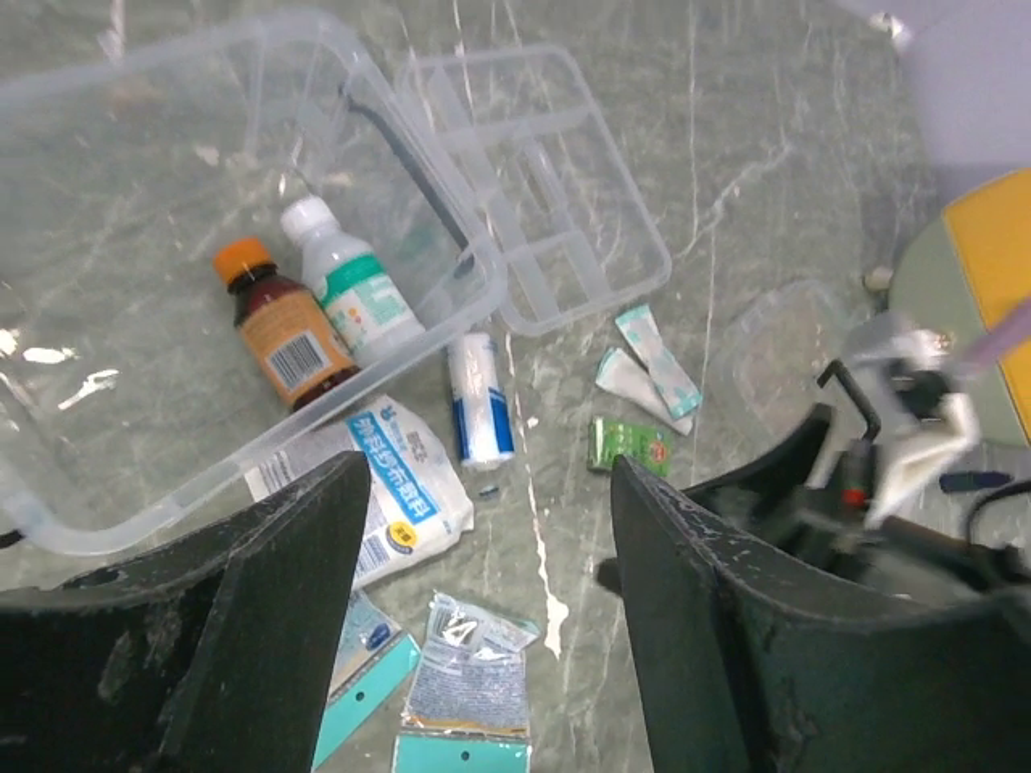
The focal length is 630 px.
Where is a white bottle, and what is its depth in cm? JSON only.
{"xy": [360, 298], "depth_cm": 34.7}
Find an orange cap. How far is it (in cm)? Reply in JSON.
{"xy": [242, 256], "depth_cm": 33.3}
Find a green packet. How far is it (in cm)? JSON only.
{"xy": [609, 438], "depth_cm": 42.9}
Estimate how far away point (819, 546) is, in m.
0.231
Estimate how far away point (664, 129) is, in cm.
55.3
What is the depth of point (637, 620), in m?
0.125
